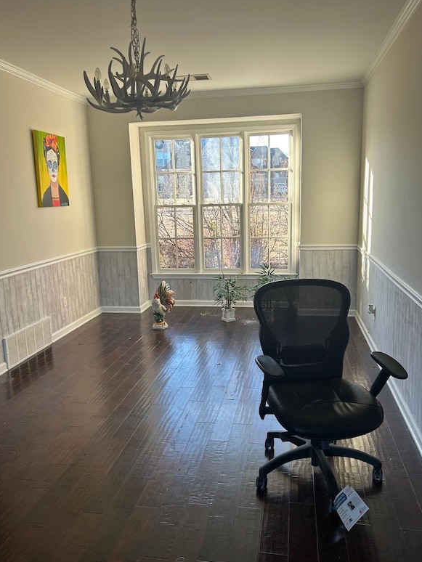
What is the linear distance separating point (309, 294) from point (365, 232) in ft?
8.96

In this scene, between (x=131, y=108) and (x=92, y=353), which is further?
(x=92, y=353)

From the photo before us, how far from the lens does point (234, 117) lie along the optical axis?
17.8 ft

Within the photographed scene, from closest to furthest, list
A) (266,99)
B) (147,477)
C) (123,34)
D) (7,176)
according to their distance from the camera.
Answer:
1. (147,477)
2. (123,34)
3. (7,176)
4. (266,99)

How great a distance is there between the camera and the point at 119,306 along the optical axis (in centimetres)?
595

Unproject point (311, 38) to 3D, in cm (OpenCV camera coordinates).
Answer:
(82, -197, 360)

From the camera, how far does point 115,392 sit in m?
3.46

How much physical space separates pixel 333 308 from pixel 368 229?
250 centimetres

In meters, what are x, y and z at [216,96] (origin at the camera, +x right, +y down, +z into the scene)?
(0.07, -2.23, 5.41)

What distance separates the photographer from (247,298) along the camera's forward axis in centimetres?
599

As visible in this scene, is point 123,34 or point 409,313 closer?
point 409,313

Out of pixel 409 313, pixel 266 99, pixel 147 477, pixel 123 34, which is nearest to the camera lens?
pixel 147 477

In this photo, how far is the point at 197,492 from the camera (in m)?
2.25

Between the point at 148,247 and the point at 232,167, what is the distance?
1589 millimetres

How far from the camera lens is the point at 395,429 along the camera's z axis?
2.77m

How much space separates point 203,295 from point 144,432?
3427mm

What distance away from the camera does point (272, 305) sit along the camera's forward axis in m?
2.38

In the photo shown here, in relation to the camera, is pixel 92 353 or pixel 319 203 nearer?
pixel 92 353

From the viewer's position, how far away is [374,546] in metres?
1.86

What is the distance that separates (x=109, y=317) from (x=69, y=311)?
660 millimetres

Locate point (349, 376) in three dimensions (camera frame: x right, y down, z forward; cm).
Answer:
(113, 78, 362)

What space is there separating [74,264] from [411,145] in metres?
3.84

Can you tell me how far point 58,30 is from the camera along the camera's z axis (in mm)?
3292
